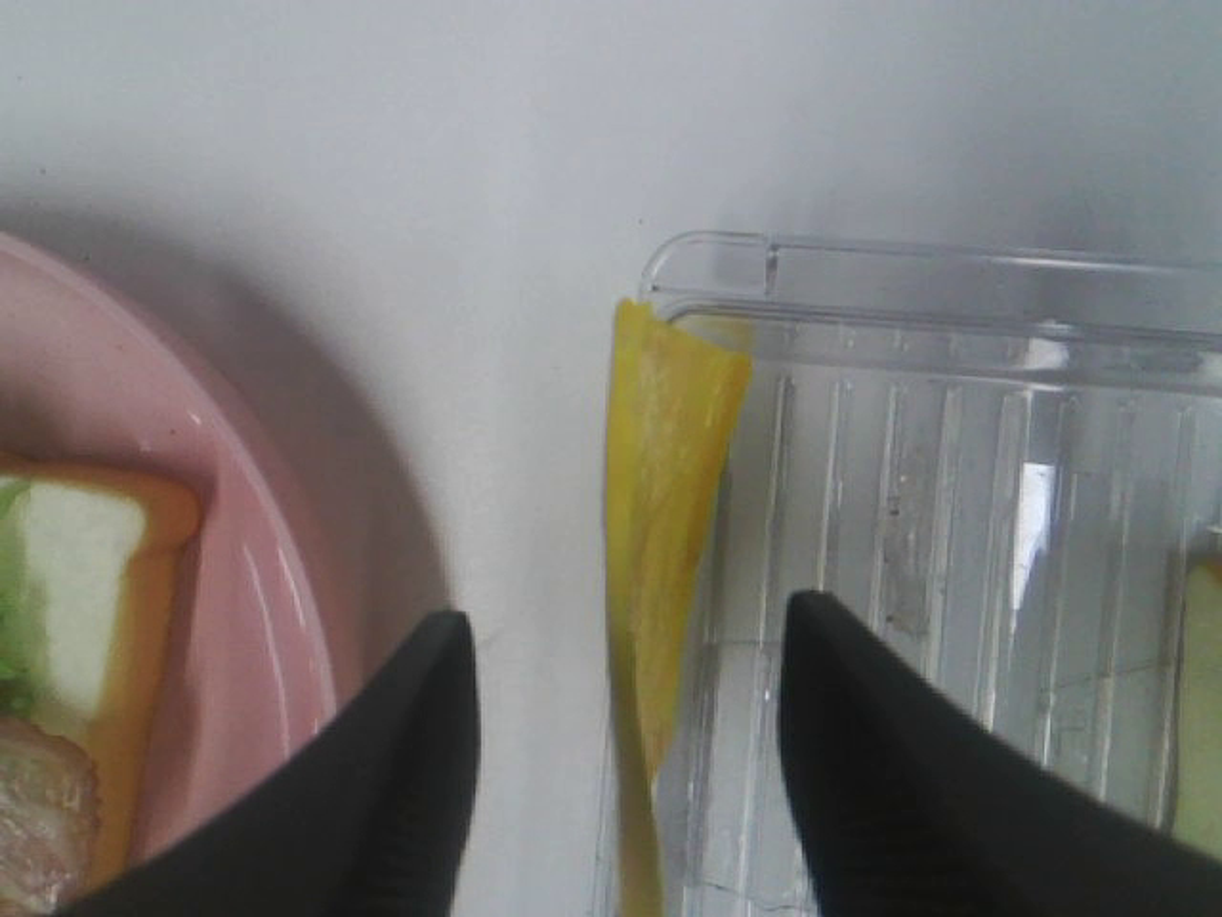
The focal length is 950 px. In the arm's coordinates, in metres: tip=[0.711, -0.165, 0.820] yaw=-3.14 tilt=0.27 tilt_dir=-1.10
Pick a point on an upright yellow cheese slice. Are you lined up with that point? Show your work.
Upright yellow cheese slice: at (669, 478)
Spot straight below the gripper: (620, 640)
Gap right in the picture ~ 0.005 m
Gap up in the picture ~ 0.018 m
Picture right, in the arm's axes = (cos(yaw), sin(yaw)) = (cos(-3.14), sin(-3.14)) = (-1.000, -0.002)
Picture up, in the arm's axes = (-sin(yaw), cos(yaw)) = (0.002, -1.000)
Move = gap right * picture right + gap up * picture up = 0.005 * (-1.000, -0.002) + 0.018 * (0.002, -1.000) = (-0.005, -0.018) m
Goal = tip + move = (0.711, -0.165) + (-0.005, -0.018) = (0.706, -0.183) m
Length of the move = sqrt((-0.005)**2 + (-0.018)**2) = 0.019 m
Lined up (within 0.02 m)? 0.019 < 0.02, so yes
